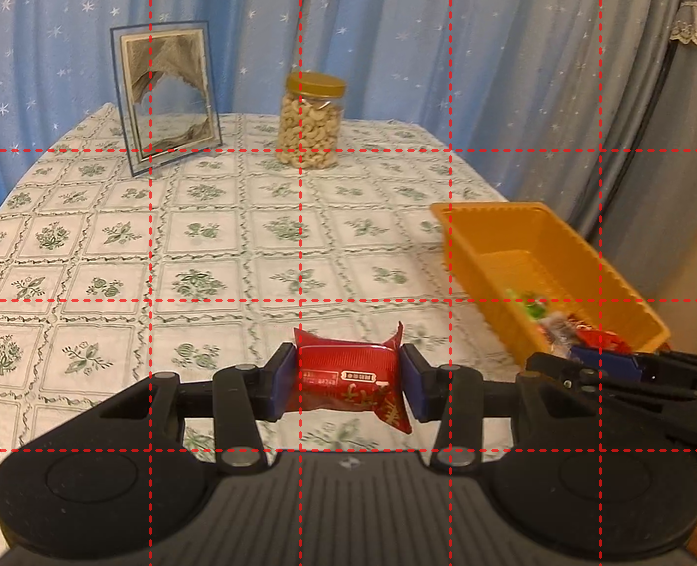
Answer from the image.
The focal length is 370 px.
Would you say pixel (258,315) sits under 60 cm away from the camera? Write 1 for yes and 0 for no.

1

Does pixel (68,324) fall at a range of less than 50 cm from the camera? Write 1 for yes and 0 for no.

1

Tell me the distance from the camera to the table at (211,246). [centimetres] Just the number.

38.0

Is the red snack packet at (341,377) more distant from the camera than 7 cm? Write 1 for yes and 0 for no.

1

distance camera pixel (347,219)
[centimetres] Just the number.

45.8

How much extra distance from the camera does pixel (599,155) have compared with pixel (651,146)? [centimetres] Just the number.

20.9

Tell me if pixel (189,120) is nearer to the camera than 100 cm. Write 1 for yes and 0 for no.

1

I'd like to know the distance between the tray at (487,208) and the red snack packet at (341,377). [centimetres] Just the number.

36.5

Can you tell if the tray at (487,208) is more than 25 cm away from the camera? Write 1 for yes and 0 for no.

1

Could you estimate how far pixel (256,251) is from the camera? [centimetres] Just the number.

38.7

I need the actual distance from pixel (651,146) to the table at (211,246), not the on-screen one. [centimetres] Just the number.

134.7

